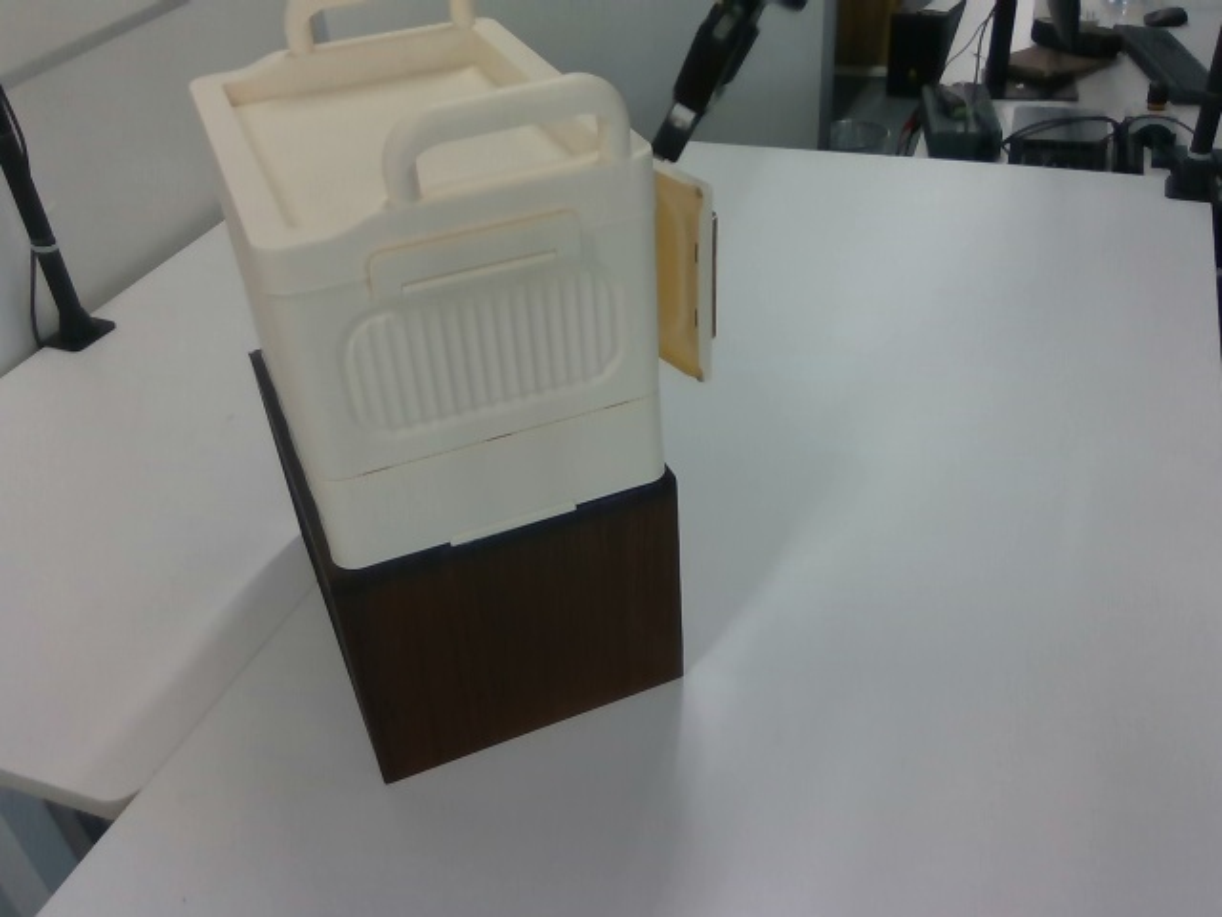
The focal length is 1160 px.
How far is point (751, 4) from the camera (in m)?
0.777
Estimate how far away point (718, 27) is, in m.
0.767
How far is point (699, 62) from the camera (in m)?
0.783
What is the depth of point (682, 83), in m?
0.802
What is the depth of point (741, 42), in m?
0.803
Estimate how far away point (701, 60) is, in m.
0.781
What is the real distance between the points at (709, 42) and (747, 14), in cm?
3.5
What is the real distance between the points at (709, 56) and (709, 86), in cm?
2.3
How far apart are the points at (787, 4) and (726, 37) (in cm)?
5.8
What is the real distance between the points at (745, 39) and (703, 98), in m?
0.049
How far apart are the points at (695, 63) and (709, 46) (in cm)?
1.8
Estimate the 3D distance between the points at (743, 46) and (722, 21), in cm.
3.7
